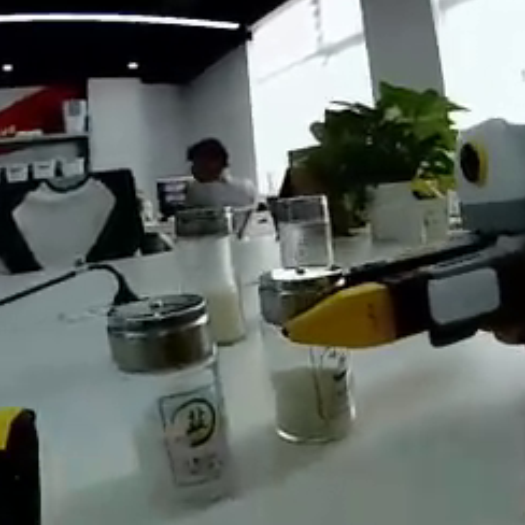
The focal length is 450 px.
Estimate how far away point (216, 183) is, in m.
2.613
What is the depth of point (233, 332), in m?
0.389
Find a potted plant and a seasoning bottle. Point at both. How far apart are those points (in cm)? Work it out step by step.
Potted plant: pixel (381, 158), depth ≈ 97.9 cm
Seasoning bottle: pixel (313, 405), depth ≈ 20.7 cm
Gap across the image ≈ 29.3 cm
Depth gap = 97.9 − 20.7 = 77.2 cm
Distance = √(gap across the image² + depth gap²) = √(29.3² + 77.2²) = 82.6 cm
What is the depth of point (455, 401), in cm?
23.5
